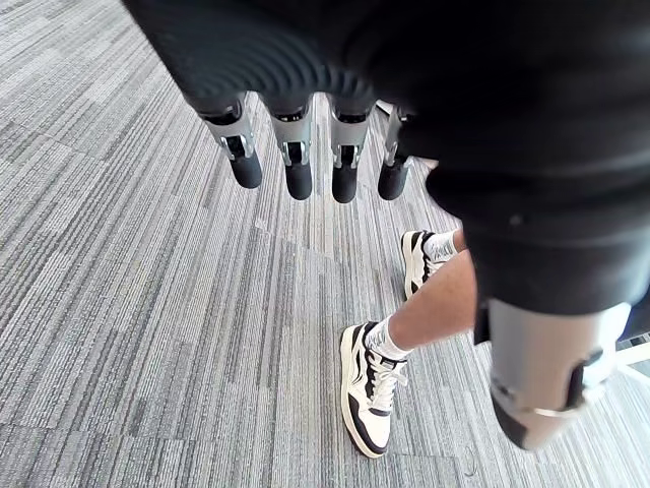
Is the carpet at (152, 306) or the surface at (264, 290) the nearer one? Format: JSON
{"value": "carpet at (152, 306)"}
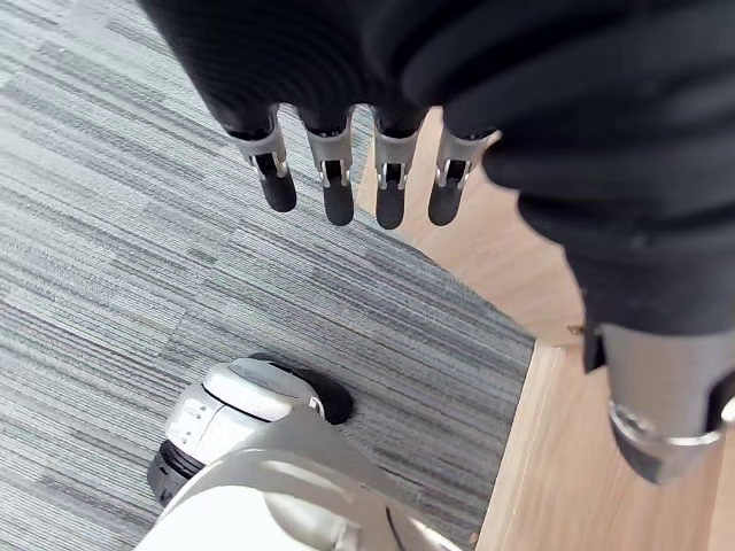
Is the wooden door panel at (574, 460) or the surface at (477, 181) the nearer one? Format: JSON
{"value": "surface at (477, 181)"}
